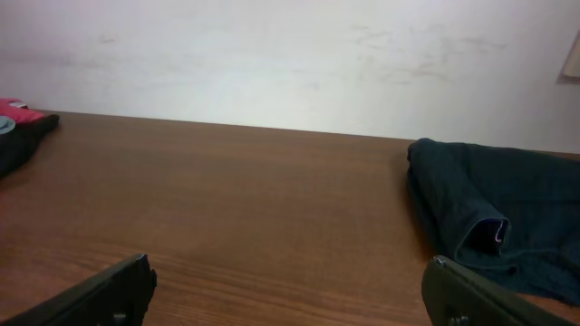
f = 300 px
the black garment seen at x=496, y=195 lateral side:
right
